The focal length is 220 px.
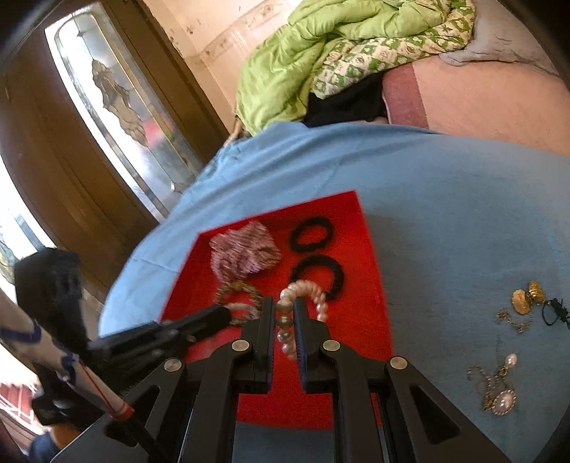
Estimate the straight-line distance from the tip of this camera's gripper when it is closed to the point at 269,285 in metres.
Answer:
0.107

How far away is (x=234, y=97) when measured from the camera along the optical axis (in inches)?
37.22

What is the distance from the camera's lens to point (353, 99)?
458 mm

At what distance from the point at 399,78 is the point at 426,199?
1.172ft

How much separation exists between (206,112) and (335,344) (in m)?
1.192

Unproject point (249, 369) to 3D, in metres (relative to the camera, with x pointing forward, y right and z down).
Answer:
(0.071, -0.011, 0.045)

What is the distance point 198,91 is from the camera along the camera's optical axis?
86.3 centimetres

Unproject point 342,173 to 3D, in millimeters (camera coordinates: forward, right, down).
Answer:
(346, 103, -123)

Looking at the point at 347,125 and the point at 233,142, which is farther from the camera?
the point at 233,142

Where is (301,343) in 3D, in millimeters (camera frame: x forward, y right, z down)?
(82, 8, 39)

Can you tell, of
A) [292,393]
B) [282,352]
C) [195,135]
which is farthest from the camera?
[195,135]

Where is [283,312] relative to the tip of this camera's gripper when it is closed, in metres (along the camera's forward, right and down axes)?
(-0.010, 0.000, 0.000)

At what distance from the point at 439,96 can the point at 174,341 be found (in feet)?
1.924

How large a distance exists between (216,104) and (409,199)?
3.655 feet

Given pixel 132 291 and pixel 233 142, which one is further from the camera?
pixel 233 142

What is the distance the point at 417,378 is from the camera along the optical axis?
0.055 meters

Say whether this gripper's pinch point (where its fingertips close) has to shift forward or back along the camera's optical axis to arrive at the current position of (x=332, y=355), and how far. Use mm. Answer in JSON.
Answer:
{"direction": "back", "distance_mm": 56}

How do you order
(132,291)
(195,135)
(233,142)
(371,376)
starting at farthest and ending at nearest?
(195,135), (233,142), (132,291), (371,376)

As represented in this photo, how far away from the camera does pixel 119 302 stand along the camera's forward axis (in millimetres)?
357

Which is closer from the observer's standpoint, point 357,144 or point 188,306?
point 188,306

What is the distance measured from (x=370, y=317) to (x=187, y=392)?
0.151 m

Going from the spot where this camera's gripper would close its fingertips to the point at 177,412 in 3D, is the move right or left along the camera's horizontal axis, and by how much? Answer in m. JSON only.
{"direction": "left", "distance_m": 0.034}

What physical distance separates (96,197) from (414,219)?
1010mm

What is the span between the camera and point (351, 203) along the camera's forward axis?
0.253 meters

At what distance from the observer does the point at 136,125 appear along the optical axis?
0.707 metres

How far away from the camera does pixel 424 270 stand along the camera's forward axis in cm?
17.3

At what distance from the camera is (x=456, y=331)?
0.121 m
